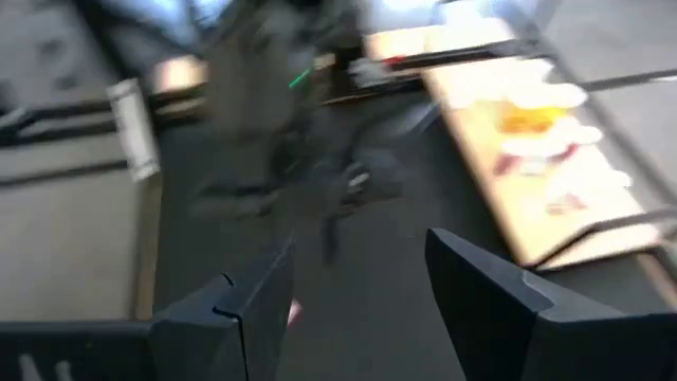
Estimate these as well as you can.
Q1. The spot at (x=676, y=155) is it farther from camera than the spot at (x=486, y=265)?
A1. yes

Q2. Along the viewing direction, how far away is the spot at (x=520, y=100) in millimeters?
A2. about 517 millimetres

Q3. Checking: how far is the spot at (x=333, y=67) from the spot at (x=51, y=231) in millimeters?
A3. about 537 millimetres

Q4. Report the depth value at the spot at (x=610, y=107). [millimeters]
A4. about 1799 millimetres

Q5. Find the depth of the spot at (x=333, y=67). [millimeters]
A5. about 652 millimetres

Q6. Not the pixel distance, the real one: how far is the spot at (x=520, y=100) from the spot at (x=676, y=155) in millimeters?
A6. about 1750 millimetres

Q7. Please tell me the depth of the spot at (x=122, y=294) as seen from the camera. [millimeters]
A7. about 469 millimetres

